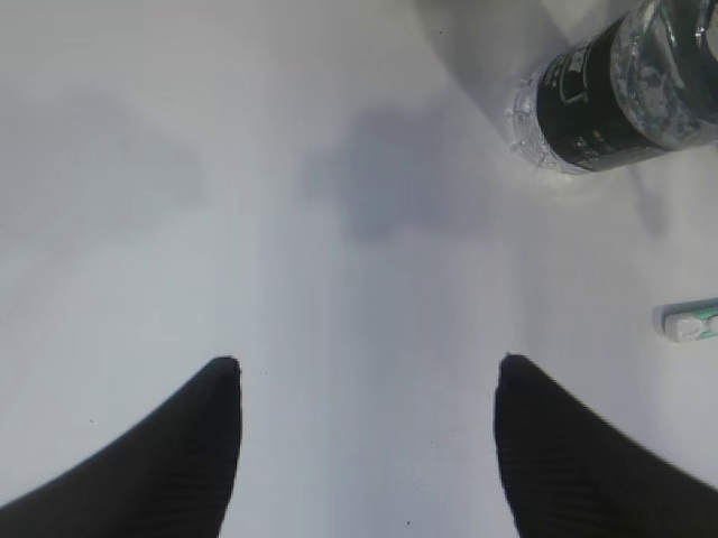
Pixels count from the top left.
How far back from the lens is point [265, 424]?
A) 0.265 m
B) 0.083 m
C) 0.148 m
A) 0.265 m
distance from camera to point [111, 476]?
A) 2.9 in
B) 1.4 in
A) 2.9 in
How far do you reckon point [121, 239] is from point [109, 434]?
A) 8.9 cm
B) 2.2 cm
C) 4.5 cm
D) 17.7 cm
A) 8.9 cm
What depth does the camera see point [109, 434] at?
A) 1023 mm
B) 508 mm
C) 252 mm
C) 252 mm
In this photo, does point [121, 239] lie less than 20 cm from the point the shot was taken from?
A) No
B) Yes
A) No
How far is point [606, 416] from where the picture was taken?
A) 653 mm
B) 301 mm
B) 301 mm
